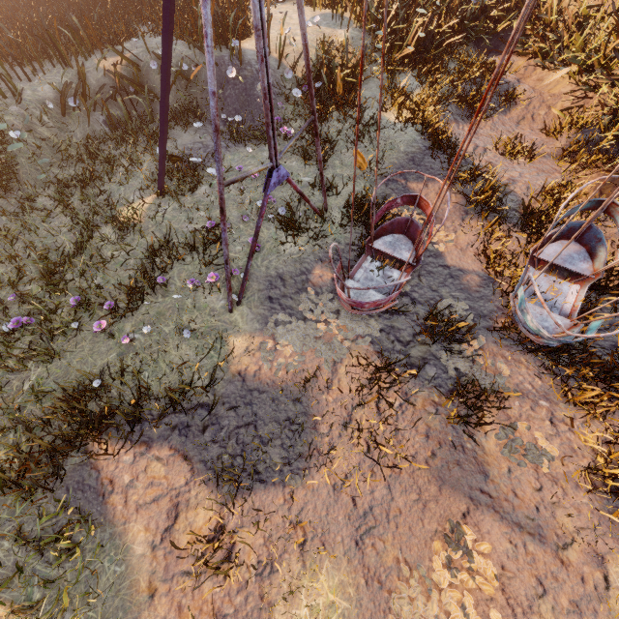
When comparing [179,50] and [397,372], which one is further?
[179,50]

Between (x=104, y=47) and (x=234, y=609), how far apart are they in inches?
523

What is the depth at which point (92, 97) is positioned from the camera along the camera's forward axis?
8.38 m

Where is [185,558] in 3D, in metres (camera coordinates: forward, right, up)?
(3.20, -1.29, -2.58)

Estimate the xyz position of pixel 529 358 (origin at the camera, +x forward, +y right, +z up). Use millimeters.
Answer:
(4898, 3482, -773)

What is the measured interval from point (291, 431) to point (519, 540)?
2.91 m

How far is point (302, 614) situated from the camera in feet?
10.3

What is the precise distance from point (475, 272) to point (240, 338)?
4.52 m

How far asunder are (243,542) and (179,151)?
8.44m

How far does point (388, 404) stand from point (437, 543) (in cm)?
168

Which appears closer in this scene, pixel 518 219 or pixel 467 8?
pixel 518 219

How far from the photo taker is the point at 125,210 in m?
6.43

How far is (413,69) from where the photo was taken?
9.78 m

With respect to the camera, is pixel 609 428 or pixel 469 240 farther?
pixel 469 240

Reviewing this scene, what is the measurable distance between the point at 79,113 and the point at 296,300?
8152mm

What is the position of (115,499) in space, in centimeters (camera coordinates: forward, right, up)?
(372, -233, -228)

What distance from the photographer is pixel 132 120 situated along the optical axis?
8.71 m

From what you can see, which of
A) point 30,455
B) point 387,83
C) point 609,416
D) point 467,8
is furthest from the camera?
point 467,8

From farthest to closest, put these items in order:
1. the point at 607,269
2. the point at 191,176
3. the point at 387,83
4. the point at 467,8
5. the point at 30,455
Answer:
the point at 467,8, the point at 387,83, the point at 191,176, the point at 607,269, the point at 30,455

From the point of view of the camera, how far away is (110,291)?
5.46 meters

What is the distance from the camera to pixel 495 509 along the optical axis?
374 centimetres

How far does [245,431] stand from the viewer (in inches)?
163

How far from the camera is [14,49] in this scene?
8031 millimetres
